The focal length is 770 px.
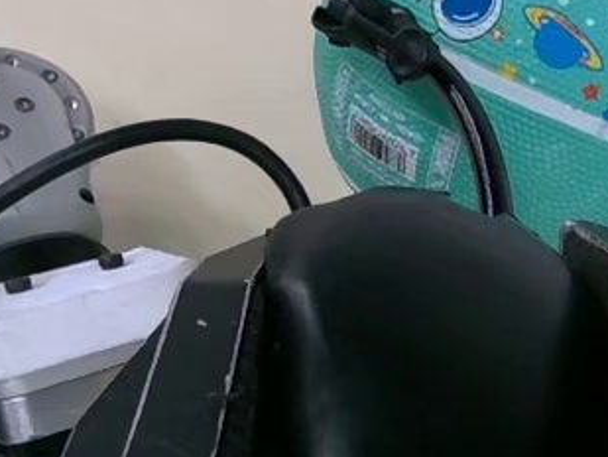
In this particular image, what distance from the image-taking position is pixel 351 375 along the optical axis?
0.232 ft

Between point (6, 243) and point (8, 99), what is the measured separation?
5.1 centimetres

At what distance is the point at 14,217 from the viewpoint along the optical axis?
0.212 metres

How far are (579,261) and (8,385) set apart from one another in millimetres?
133

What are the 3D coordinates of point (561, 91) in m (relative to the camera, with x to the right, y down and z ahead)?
(0.077, -0.041, 0.223)

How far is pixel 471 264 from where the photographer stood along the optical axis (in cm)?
7.8

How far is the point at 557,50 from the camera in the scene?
0.221m

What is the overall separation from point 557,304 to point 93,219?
0.573 feet

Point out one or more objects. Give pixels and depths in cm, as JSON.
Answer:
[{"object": "fitting", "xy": [372, 26], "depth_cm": 21.5}, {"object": "ball", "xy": [589, 36], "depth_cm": 22.0}, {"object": "rounded black handle", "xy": [412, 400], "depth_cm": 7.0}]

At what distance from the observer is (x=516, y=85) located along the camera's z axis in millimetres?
225

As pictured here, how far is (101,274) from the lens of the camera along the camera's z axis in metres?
0.191

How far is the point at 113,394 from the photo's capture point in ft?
0.218

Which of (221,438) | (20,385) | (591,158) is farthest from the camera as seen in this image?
(591,158)

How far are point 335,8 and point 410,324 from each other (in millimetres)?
163

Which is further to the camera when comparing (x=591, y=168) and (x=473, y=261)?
(x=591, y=168)

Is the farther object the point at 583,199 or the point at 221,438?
the point at 583,199

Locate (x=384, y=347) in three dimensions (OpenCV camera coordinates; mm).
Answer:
(8, 11, 72)

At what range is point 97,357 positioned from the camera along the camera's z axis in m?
0.179
